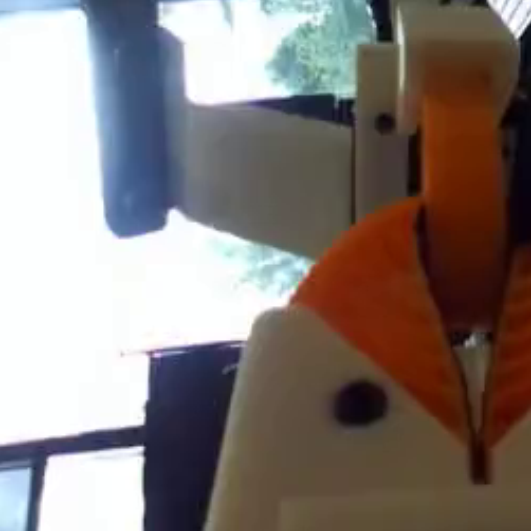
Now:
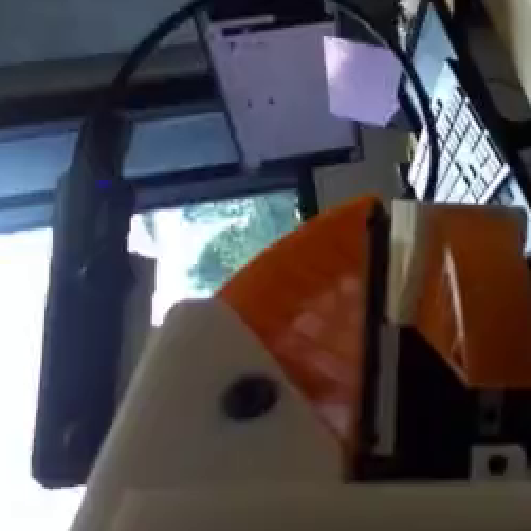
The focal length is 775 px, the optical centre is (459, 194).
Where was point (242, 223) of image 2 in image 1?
[317, 19]
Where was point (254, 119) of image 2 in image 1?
out of view
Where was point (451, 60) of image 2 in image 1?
out of view
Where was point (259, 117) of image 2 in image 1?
out of view
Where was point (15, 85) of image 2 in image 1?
out of view
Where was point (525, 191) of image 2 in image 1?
out of view
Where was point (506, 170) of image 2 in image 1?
out of view
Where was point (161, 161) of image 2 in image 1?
out of view
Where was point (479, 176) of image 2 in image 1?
out of view
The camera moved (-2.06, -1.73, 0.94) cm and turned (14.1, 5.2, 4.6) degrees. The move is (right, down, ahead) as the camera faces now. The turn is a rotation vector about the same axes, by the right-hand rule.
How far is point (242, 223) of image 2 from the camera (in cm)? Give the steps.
Match in image 1: (317, 19)
Lens distortion: small
With the camera's turn undone = (317, 19) rotated by (-14.1, -5.2, -4.6) degrees = (241, 226)
Parallax in y = 226 - 223 = 3 px, too small to triangulate
Estimated depth ~ 419.3 cm
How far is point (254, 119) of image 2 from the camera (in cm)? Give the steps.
Match in image 1: out of view, so can't triangulate
Estimated depth ~ 313.8 cm
